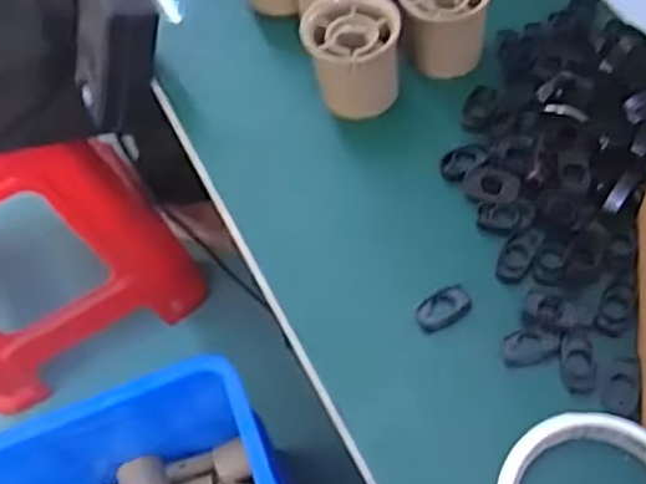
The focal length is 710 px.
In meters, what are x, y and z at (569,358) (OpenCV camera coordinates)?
(0.132, 0.062, 0.358)

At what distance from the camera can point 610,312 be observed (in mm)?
361

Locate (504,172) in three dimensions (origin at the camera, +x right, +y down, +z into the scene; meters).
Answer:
(0.109, -0.041, 0.411)

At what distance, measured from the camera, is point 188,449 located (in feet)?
3.207

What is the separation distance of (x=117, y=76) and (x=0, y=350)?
27.18 inches

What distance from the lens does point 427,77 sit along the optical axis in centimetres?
47.3

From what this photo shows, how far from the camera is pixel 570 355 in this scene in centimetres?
35.8

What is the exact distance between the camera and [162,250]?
1.060m

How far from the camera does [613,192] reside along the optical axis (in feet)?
1.275

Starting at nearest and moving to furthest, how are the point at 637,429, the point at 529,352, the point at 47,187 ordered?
the point at 637,429, the point at 529,352, the point at 47,187

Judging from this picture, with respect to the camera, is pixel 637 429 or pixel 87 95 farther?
pixel 87 95

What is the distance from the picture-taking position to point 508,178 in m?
0.408

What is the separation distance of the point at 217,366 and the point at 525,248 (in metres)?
0.468

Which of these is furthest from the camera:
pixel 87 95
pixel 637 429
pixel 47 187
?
pixel 47 187

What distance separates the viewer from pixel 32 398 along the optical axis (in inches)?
45.02

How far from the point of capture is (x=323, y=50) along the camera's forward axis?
435 millimetres

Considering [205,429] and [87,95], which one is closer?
[87,95]

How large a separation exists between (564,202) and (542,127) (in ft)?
0.172

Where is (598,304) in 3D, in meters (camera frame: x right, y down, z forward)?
(0.151, 0.034, 0.368)

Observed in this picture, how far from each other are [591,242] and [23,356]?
90.8 centimetres

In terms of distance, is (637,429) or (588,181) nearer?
(637,429)

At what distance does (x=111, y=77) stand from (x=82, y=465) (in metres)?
0.624

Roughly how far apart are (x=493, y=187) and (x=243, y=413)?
0.449 meters
